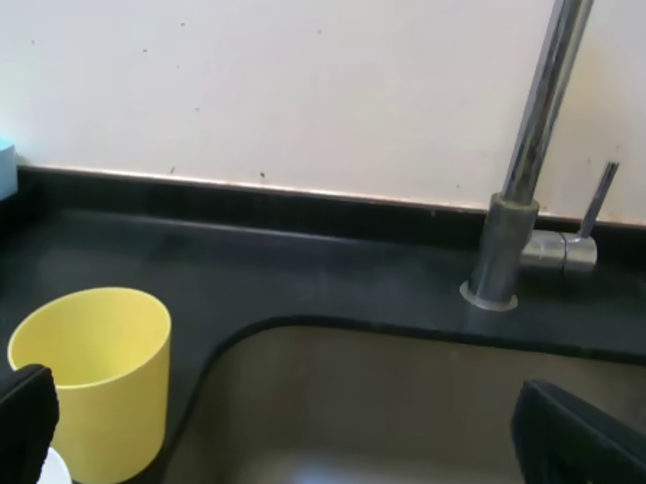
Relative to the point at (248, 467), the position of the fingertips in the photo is higher.
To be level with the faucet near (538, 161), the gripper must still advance 27.4 centimetres.
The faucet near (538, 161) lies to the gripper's right.
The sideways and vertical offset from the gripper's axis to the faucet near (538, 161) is 18.3 centimetres to the right and 4.3 centimetres down.
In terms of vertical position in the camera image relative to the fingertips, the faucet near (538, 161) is further up.
